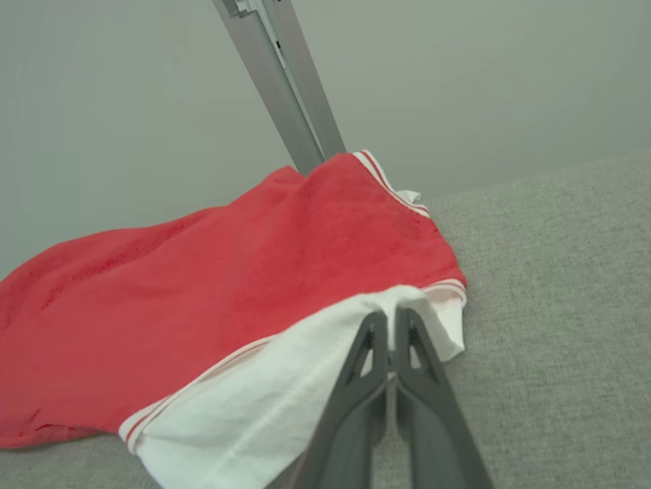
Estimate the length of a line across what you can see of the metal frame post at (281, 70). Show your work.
Real size ~ 7.6 cm
Endpoints: (255, 84), (310, 56)
Size in the image = sqrt((310 - 255)**2 + (84 - 56)**2) = 62 px
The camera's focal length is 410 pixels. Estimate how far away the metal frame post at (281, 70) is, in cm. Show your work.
Distance from the camera = focal length * real size / size in the image = 410 * 7.6 / 62 = 50.3 cm
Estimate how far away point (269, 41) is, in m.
0.453
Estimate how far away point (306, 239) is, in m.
0.219
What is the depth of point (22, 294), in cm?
29.0
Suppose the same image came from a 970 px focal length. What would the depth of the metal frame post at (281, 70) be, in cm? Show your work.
Distance from the camera = focal length * real size / size in the image = 970 * 7.6 / 62 = 118.9 cm
